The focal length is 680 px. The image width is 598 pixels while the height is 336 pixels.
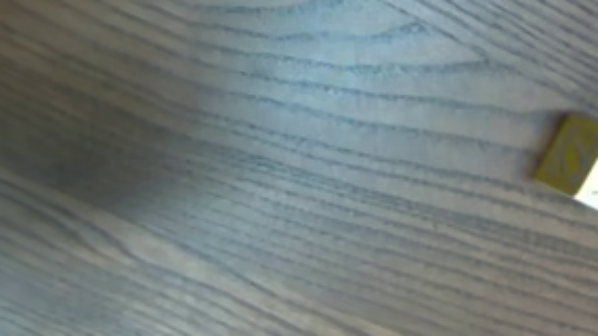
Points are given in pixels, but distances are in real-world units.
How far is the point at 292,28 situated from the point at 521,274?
0.15 m

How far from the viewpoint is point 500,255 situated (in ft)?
1.01

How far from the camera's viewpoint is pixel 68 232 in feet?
0.87

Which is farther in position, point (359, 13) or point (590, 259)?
point (590, 259)

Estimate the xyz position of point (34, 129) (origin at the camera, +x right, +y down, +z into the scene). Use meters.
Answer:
(-0.103, -0.015, 0.253)

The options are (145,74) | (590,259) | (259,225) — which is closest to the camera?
(145,74)

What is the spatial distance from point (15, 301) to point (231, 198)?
9.8 centimetres

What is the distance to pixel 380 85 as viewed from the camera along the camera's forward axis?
28.0cm

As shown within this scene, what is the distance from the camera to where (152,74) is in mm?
259

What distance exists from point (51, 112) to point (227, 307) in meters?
0.11

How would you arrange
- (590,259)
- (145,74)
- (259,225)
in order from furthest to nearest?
(590,259) → (259,225) → (145,74)

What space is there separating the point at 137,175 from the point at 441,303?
0.465 ft

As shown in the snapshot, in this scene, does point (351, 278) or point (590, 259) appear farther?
point (590, 259)

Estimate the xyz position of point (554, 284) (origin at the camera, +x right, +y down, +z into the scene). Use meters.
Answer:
(0.108, 0.050, 0.317)

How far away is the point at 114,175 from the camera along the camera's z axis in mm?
265

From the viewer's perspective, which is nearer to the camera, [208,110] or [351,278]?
[208,110]

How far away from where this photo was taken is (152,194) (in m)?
0.27

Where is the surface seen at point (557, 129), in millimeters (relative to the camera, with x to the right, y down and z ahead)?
(104, -17, 300)

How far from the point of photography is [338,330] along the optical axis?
0.988 feet

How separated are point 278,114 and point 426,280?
0.320 feet

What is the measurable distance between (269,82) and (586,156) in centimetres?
12.3

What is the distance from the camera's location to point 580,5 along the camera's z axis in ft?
0.95

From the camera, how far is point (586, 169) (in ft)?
0.90
